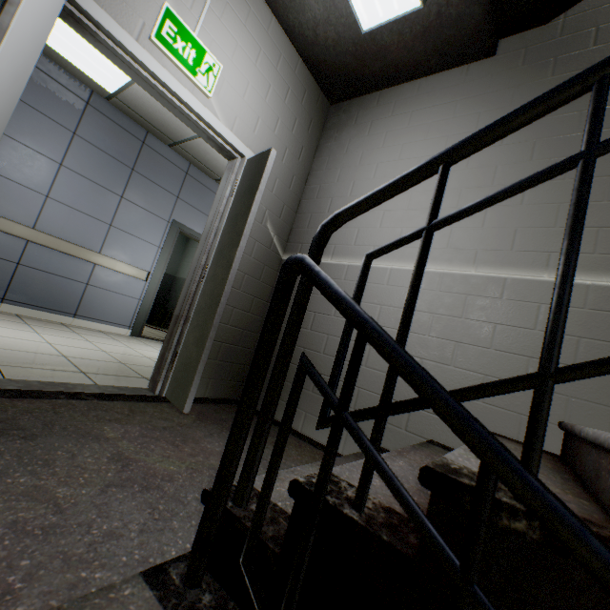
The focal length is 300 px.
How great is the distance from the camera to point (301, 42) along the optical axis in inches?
111

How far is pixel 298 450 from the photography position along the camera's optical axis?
209cm

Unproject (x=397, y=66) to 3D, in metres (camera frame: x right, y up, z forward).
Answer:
(0.85, 2.17, 2.78)

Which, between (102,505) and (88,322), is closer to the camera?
(102,505)

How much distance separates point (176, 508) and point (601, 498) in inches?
49.8

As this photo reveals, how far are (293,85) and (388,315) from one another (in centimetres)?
241

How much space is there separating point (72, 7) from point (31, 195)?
331 cm

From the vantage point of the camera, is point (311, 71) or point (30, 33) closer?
point (30, 33)

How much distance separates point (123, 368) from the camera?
9.46 ft

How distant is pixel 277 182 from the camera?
9.82 feet

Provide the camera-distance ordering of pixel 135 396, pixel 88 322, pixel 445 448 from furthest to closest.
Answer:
pixel 88 322 > pixel 135 396 > pixel 445 448

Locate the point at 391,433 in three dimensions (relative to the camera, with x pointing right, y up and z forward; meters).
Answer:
(0.60, -0.89, 2.12)

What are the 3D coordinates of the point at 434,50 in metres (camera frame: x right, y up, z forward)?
(1.08, 2.13, 2.55)

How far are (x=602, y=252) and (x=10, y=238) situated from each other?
19.5ft

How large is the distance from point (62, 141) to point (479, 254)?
17.5 feet

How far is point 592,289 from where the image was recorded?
5.66 feet

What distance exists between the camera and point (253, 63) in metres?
2.57

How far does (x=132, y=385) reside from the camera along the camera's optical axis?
2426 mm

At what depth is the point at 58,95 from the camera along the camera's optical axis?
13.4 ft

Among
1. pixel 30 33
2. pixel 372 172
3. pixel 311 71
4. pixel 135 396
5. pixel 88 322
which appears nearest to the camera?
pixel 30 33

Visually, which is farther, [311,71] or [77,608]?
[311,71]

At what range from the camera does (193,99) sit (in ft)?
7.22

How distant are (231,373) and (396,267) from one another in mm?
1778
